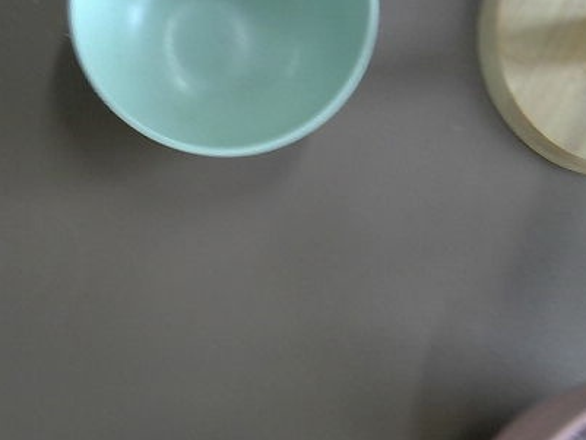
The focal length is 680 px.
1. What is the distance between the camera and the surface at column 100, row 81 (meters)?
0.286
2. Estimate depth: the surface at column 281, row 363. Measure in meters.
0.352
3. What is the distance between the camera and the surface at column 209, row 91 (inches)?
13.5
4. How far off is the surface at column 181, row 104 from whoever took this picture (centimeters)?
33.5
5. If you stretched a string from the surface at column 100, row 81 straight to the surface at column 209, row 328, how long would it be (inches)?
5.4
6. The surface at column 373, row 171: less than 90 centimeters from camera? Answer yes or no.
yes
